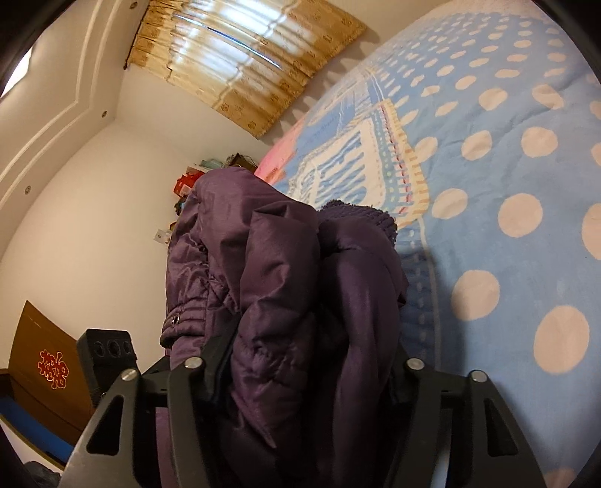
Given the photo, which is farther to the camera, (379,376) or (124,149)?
(124,149)

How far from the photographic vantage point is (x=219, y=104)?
1732 millimetres

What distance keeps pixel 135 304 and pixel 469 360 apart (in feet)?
7.13

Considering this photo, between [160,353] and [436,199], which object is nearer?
[436,199]

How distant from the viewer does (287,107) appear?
1.70 meters

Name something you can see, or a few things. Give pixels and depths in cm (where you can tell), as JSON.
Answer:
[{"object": "spotted bedspread", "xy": [500, 188]}, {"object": "jacket", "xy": [286, 285], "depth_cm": 7.8}]

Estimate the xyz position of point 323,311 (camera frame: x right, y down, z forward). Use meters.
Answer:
(0.008, 0.020, 0.086)

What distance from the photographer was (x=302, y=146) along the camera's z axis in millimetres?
654

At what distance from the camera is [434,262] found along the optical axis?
134mm

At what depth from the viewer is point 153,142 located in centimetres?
215.0

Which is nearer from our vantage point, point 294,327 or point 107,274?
point 294,327

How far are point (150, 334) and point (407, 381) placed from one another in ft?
6.97

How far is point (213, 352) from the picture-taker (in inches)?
3.19

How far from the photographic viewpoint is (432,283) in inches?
5.06

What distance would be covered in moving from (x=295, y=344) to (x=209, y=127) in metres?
2.56

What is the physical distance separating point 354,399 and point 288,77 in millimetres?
2073

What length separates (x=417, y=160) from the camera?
194 mm

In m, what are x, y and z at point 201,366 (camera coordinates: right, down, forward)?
(-0.036, 0.039, 0.071)
